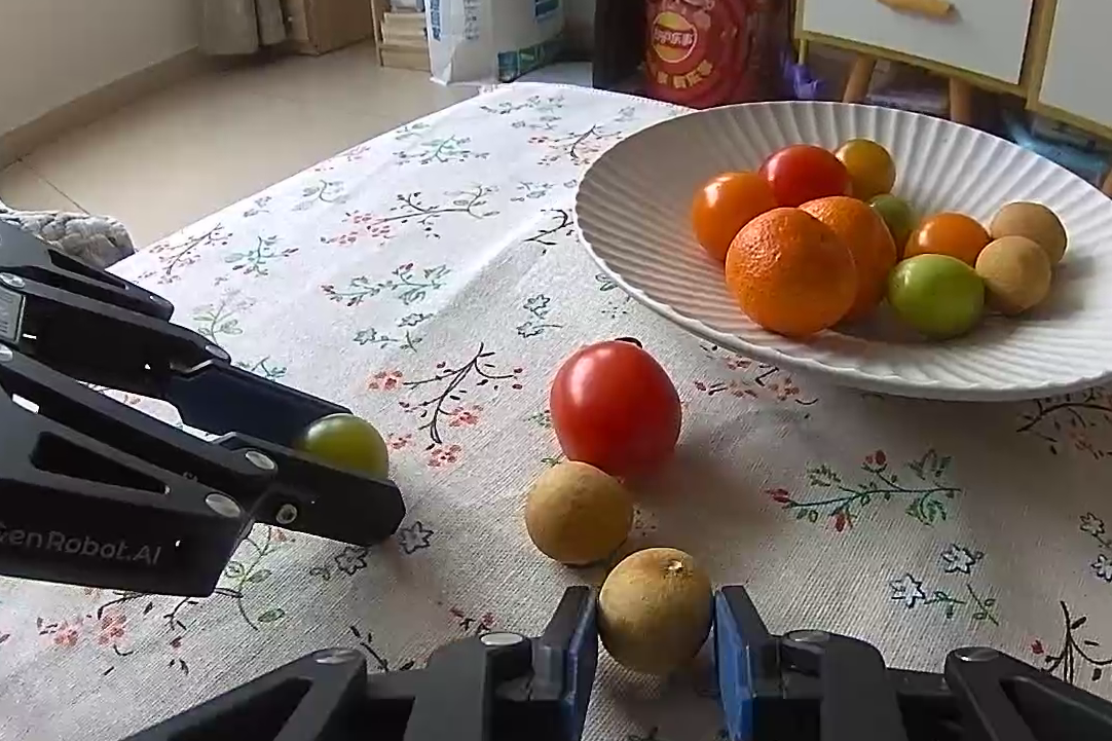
[request] To slide the white plate at (x=1108, y=310) to the nearest side edge of the photo, which way should it move, right or left?
1: left 2: right
[reply] 2
[request] In a top-bottom mirrored copy of this photo, which side shows the white plate at (x=1108, y=310), left or right?
1: right 2: left
[reply] 1
